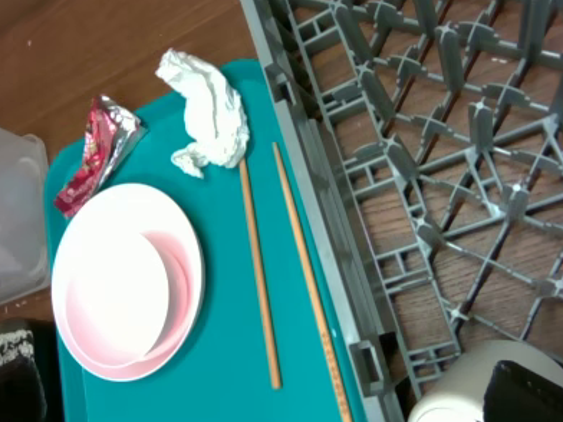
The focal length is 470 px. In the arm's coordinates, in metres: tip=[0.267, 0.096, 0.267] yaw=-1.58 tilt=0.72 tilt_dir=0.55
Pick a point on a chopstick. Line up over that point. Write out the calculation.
Chopstick: pixel (325, 343)
Where the gripper would land: (420, 321)
Error right in the image ≈ -0.072 m
Error up in the image ≈ -0.020 m
Image right, in the arm's axes = (cos(yaw), sin(yaw)) = (cos(-1.58), sin(-1.58)) = (-0.009, -1.000)
Image up, in the arm's axes = (-sin(yaw), cos(yaw)) = (1.000, -0.009)
Move = error right × image right + error up × image up = -0.072 × (-0.009, -1.000) + (-0.020) × (1.000, -0.009) = (-0.019, 0.072) m
Target = tip + move = (0.267, 0.096) + (-0.019, 0.072) = (0.248, 0.168) m
Distance to move = √((-0.019)² + 0.072²) = 0.074 m
Already lined up (within 0.02 m)? 0.074 ≥ 0.02, so no
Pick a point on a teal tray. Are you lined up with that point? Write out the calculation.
Teal tray: pixel (197, 419)
Where the gripper would land: (420, 321)
Error right in the image ≈ -0.191 m
Error up in the image ≈ -0.092 m
Image right, in the arm's axes = (cos(yaw), sin(yaw)) = (cos(-1.58), sin(-1.58)) = (-0.009, -1.000)
Image up, in the arm's axes = (-sin(yaw), cos(yaw)) = (1.000, -0.009)
Move = error right × image right + error up × image up = -0.191 × (-0.009, -1.000) + (-0.092) × (1.000, -0.009) = (-0.090, 0.192) m
Target = tip + move = (0.267, 0.096) + (-0.090, 0.192) = (0.177, 0.288) m
Distance to move = √((-0.090)² + 0.192²) = 0.212 m
Lined up (within 0.02 m)? 0.212 ≥ 0.02, so no
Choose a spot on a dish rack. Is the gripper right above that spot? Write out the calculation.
Dish rack: pixel (497, 86)
Where the gripper would land: (420, 321)
Error right in the image ≈ 0.061 m
Error up in the image ≈ 0.158 m
Image right, in the arm's axes = (cos(yaw), sin(yaw)) = (cos(-1.58), sin(-1.58)) = (-0.009, -1.000)
Image up, in the arm's axes = (-sin(yaw), cos(yaw)) = (1.000, -0.009)
Move = error right × image right + error up × image up = 0.061 × (-0.009, -1.000) + 0.158 × (1.000, -0.009) = (0.157, -0.062) m
Target = tip + move = (0.267, 0.096) + (0.157, -0.062) = (0.424, 0.034) m
Distance to move = √(0.157² + (-0.062)²) = 0.169 m
Lined up (within 0.02 m)? 0.169 ≥ 0.02, so no
